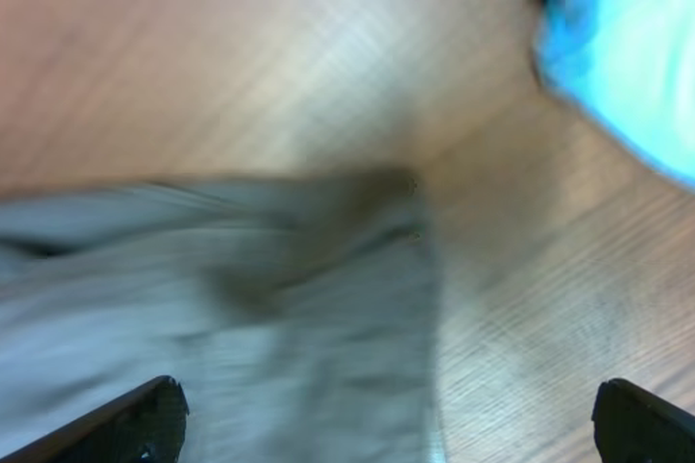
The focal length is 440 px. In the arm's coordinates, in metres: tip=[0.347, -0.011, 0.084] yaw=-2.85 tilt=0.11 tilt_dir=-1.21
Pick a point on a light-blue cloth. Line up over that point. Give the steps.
Light-blue cloth: at (667, 65)
Where the gripper would land: (391, 251)
Gap right in the image ~ 0.088 m
Gap up in the image ~ 0.074 m
Image right, in the arm's axes = (cos(yaw), sin(yaw)) = (cos(-2.85), sin(-2.85)) = (-0.958, -0.287)
Image up, in the arm's axes = (-sin(yaw), cos(yaw)) = (0.287, -0.958)
Move = gap right * image right + gap up * image up = 0.088 * (-0.958, -0.287) + 0.074 * (0.287, -0.958) = (-0.063, -0.096) m
Target = tip + move = (0.347, -0.011) + (-0.063, -0.096) = (0.284, -0.107) m
Distance to move = sqrt((-0.063)**2 + (-0.096)**2) = 0.115 m
Lined up before moving (within 0.02 m)? 0.115 >= 0.02, so no
